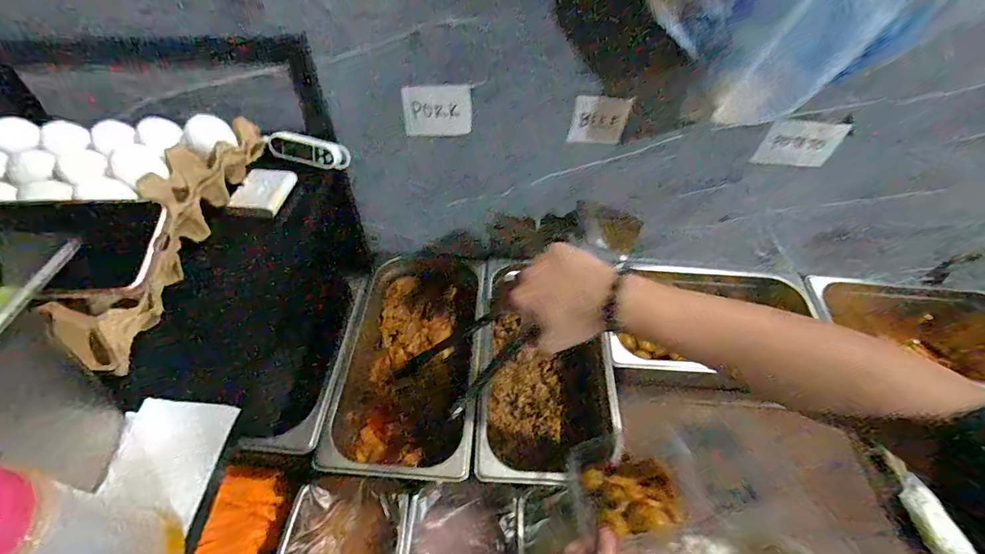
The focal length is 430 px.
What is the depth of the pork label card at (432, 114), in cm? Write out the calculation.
Endpoints: (402, 110), (472, 110)
Actual size: about 7.9 cm
Size in the image = 472 - 402 = 70 px
Distance from the camera = focal length * actual size / size in the image = 430 * 7.9 / 70 = 48.5 cm
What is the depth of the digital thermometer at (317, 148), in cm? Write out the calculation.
Endpoints: (263, 139), (350, 161)
Actual size: about 10.0 cm
Size in the image = sqrt((350 - 263)^2 + (161 - 139)^2) = 90 px
Distance from the camera = focal length * actual size / size in the image = 430 * 10.0 / 90 = 47.8 cm
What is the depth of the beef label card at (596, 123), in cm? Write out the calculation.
Endpoints: (566, 142), (634, 98)
Actual size: about 9.2 cm
Size in the image = sqrt((634 - 566)^2 + (142 - 98)^2) = 81 px
Distance from the camera = focal length * actual size / size in the image = 430 * 9.2 / 81 = 48.8 cm
